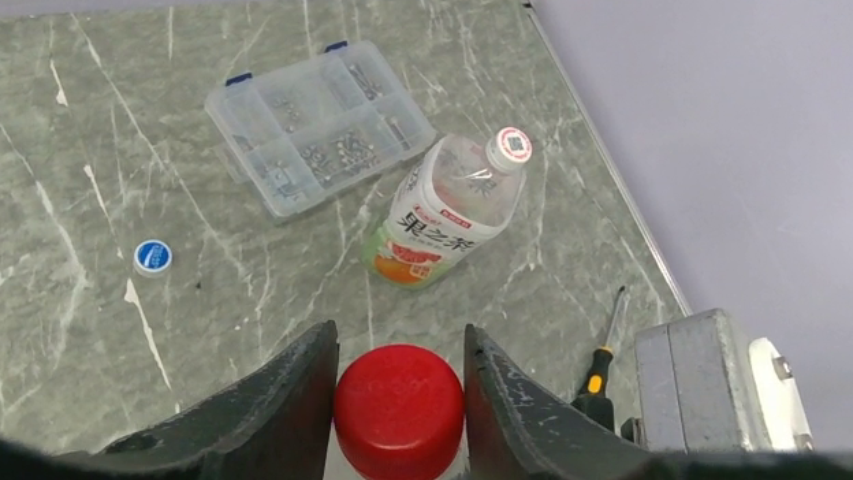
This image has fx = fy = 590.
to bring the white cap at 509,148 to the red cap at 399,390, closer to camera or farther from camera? Closer.
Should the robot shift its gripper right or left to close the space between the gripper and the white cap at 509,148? Right.
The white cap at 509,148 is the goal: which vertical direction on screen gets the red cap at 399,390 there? Up.
